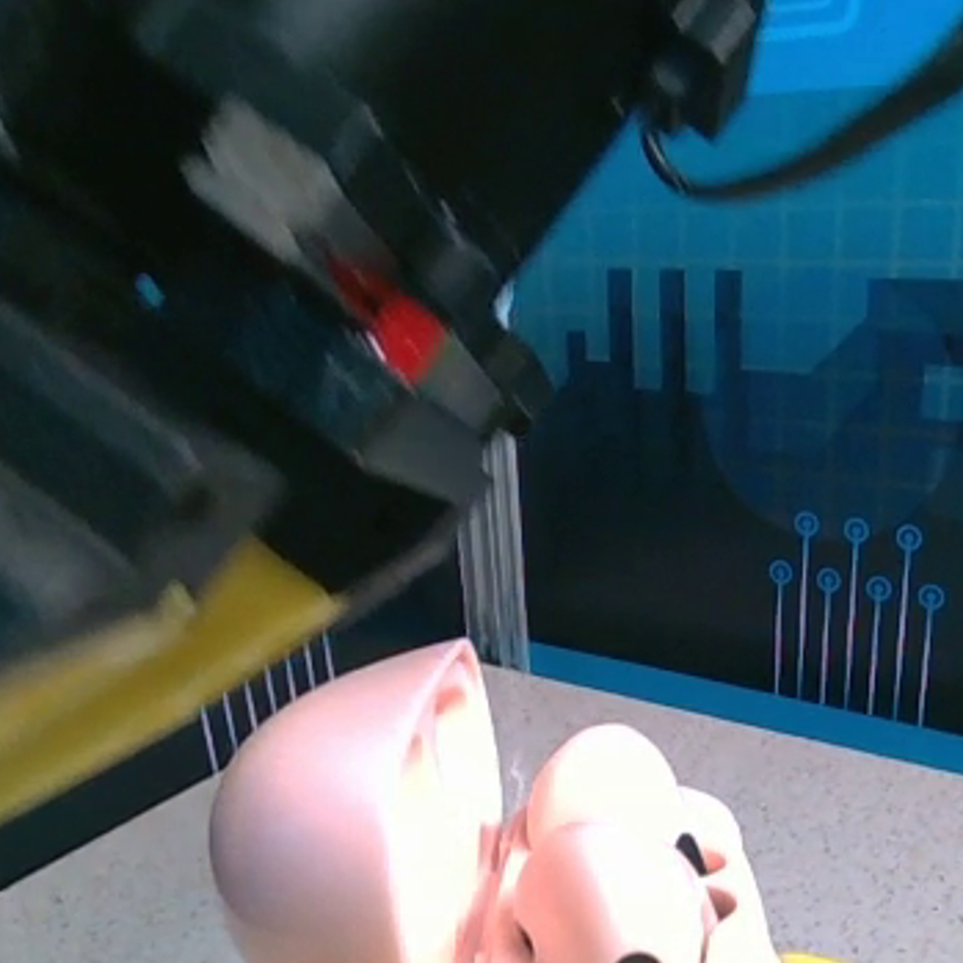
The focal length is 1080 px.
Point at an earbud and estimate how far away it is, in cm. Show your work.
Position in the image: (616, 922)
Endpoints: (518, 893), (701, 954)
Apparent span = sqrt((701 - 518)^2 + (954 - 893)^2) = 193 px
Physical span: about 1.2 cm
Depth = focal length * physical span / apparent span = 1080 * 1.2 / 193 = 6.7 cm
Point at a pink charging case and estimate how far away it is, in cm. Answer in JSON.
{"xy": [379, 887], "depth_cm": 6.3}
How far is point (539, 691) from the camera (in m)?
0.814
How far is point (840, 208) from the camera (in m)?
0.668
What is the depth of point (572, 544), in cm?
87.2
